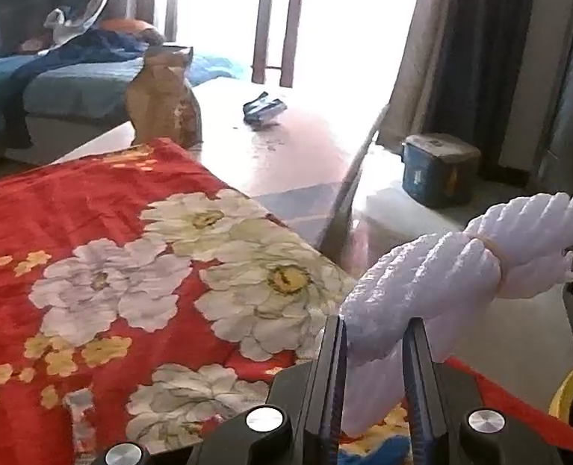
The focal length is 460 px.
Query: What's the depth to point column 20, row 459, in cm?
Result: Point column 20, row 459 sits 24.6 cm from the camera.
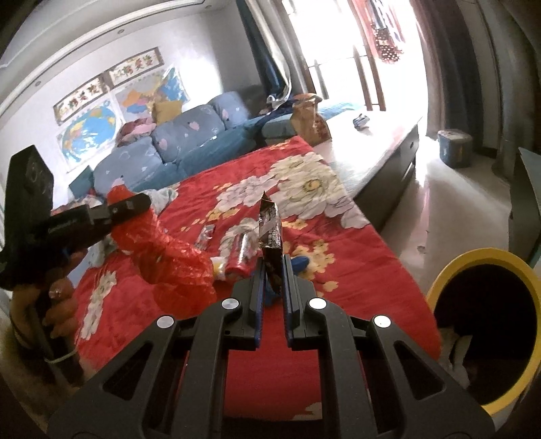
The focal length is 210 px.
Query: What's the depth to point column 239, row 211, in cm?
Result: Point column 239, row 211 sits 43.5 cm from the camera.
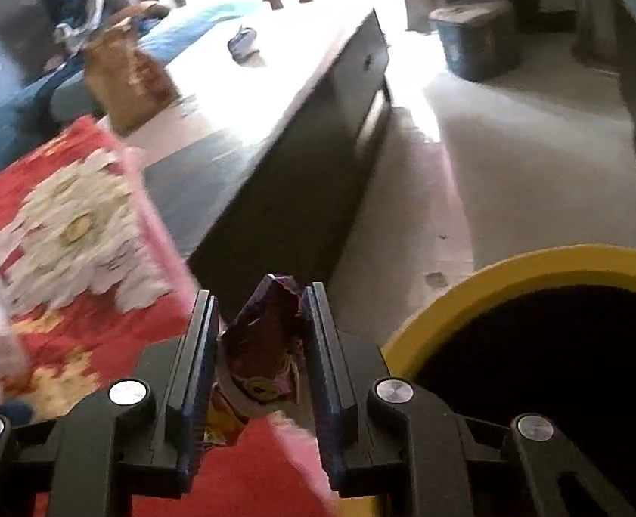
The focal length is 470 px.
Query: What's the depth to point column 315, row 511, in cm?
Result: Point column 315, row 511 sits 17.5 cm from the camera.
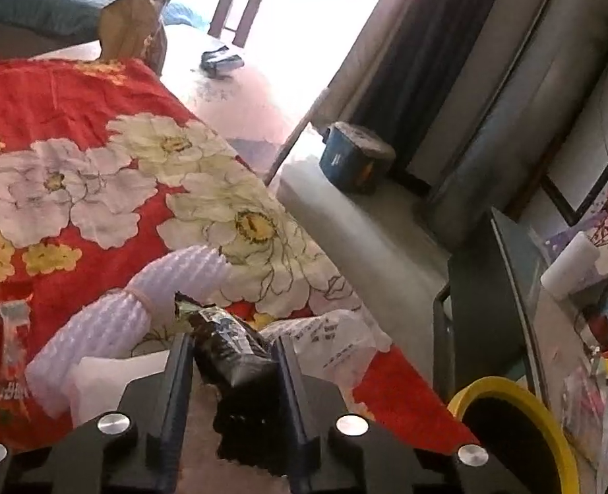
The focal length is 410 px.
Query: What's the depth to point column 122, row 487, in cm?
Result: Point column 122, row 487 sits 5.8 cm from the camera.
